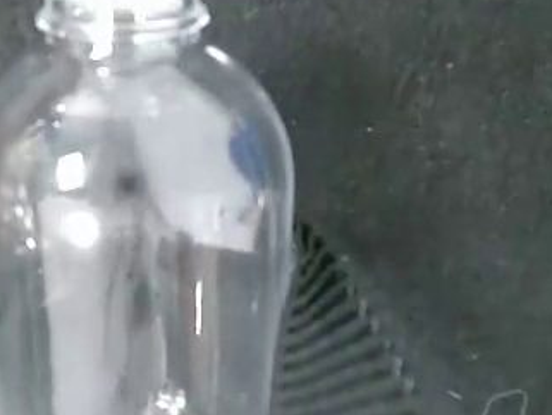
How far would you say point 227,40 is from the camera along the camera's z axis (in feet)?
0.464

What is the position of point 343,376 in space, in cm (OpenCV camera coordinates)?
(0.8, 2.0, 9.9)

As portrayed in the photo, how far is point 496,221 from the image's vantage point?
0.150 m

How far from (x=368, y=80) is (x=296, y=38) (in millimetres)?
15

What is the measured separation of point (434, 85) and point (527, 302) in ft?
0.142

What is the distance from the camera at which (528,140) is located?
14.8 centimetres

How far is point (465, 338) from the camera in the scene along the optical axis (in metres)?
0.153

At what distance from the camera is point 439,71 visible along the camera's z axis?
0.144 metres

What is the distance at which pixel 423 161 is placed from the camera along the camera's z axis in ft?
0.482

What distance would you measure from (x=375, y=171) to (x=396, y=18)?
1.10 inches

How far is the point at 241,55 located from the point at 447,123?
39 millimetres

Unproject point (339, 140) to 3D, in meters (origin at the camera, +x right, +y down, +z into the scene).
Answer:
(0.012, -0.012, 0.145)

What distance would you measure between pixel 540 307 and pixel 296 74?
2.42 inches

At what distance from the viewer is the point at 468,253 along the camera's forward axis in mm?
150

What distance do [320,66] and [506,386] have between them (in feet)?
0.223

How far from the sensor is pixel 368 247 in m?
0.148

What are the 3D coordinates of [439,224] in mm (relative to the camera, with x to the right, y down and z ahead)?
(29, 3, 149)

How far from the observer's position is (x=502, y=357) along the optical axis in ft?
0.505
